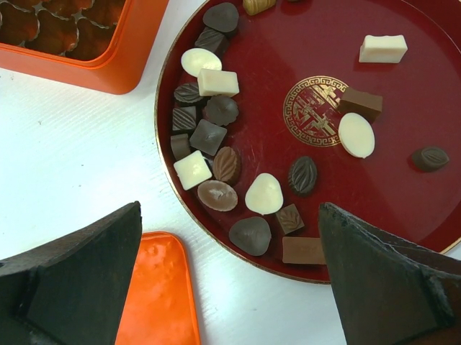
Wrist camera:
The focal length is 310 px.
the chocolate near (x=249, y=233) left-right relation to gripper: Right.
the chocolate near (x=249, y=233) distance along gripper axis: 4 centimeters.
hand lateral shift for the orange compartmented box near (x=77, y=42): Left 14 centimeters.
the round dark-red plate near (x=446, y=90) left/right from fingers: Right 20 centimeters.
measured depth of the round dark-red plate: 28 centimeters.
the orange compartmented box near (x=77, y=42) offset from the fingertips along pointing direction: 19 centimeters.
